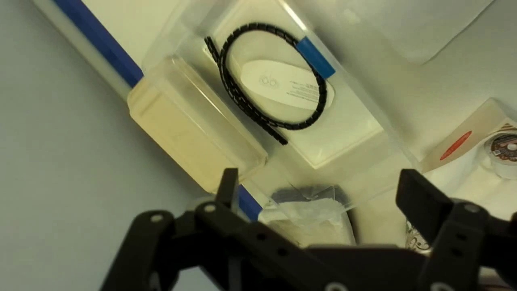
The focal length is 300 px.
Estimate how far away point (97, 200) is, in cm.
48.8
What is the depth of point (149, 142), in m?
0.60
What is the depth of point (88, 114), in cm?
52.8
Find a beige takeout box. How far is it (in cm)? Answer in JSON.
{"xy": [169, 133], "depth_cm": 47.8}
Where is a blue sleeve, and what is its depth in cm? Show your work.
Location: (315, 57)
Edge pixels: (300, 40), (330, 75)
Apparent span = √((330 − 300)² + (75 − 40)²) = 46 px
Physical span ≈ 6.3 cm
Depth = focal length × physical span ÷ apparent span = 300 × 6.3 ÷ 46 = 41.1 cm
